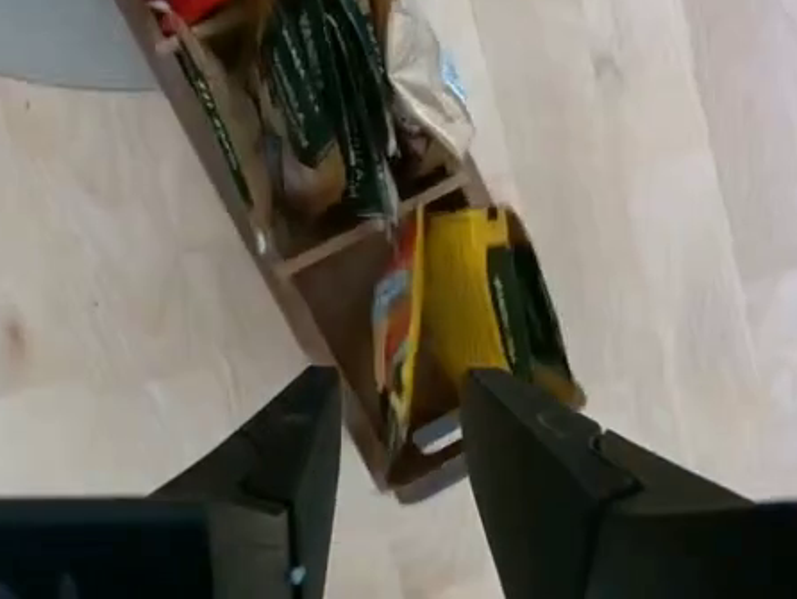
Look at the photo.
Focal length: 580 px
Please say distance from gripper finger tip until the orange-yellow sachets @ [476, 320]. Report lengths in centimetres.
roughly 5 cm
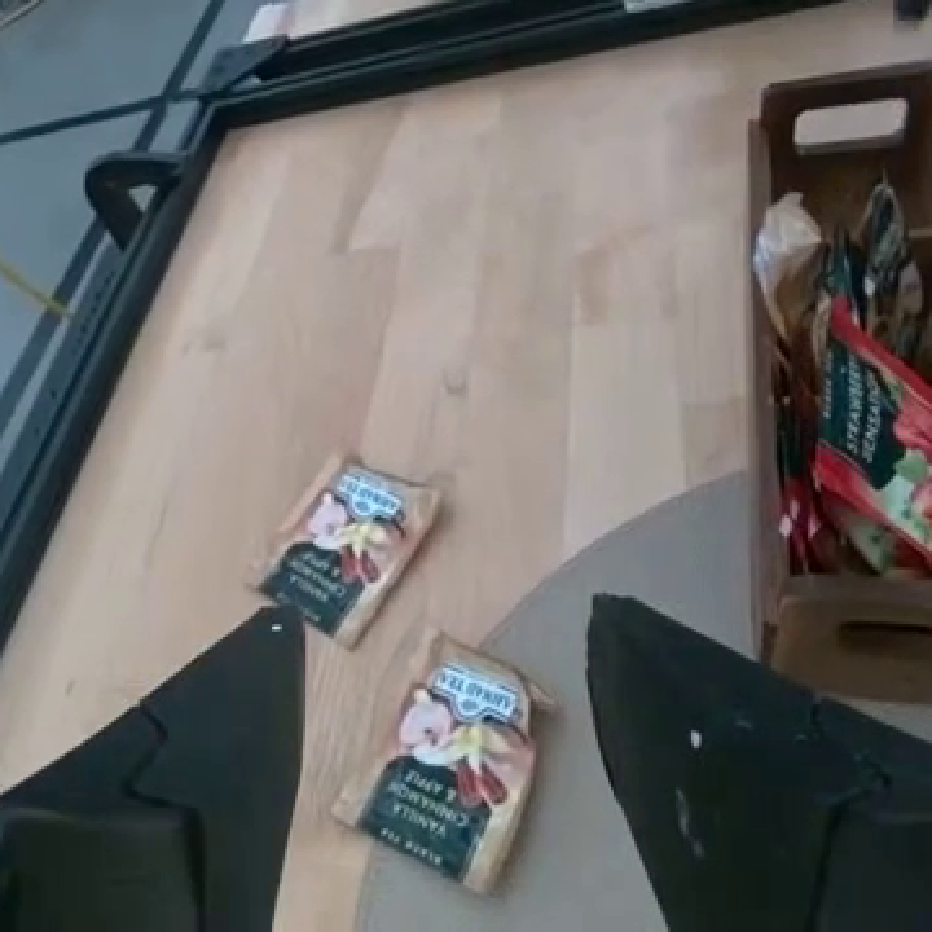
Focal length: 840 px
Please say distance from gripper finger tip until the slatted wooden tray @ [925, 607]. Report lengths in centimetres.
roughly 16 cm
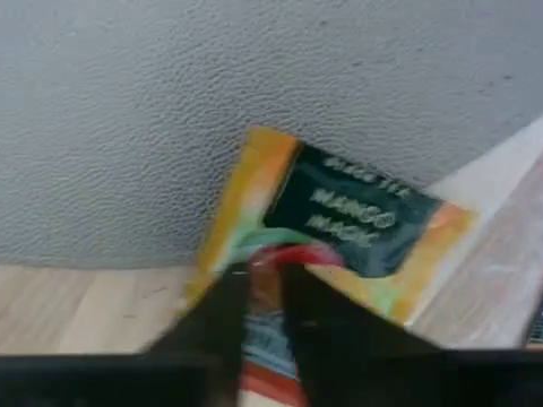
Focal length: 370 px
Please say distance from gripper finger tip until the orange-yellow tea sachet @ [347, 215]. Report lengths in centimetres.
roughly 3 cm
